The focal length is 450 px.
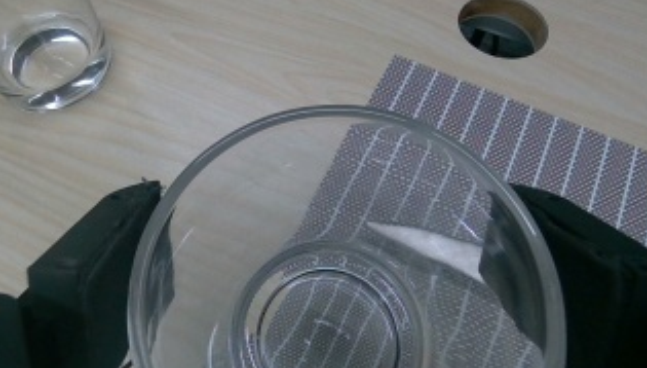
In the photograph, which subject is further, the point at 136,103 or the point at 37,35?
the point at 136,103

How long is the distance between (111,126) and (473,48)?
202mm

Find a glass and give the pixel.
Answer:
(346, 270)

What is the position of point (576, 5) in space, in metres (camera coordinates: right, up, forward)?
(0.148, 0.105, 0.273)

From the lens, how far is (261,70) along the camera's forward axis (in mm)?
244

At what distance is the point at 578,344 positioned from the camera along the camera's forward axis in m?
0.074

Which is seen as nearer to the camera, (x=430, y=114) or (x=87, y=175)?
(x=87, y=175)

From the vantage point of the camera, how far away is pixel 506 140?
0.229 m

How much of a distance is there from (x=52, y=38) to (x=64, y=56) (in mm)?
14

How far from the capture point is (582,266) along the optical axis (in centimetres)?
7.2

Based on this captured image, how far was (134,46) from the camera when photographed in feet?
0.816

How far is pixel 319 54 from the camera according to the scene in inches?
9.84

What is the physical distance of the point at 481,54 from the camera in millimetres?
253

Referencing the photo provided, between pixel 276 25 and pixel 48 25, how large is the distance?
12.1 cm

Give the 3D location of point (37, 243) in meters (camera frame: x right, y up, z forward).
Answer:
(-0.133, -0.028, 0.196)

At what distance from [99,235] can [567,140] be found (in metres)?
0.228

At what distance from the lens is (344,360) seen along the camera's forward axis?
0.121 metres

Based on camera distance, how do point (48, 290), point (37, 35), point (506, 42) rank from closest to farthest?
point (48, 290) < point (37, 35) < point (506, 42)
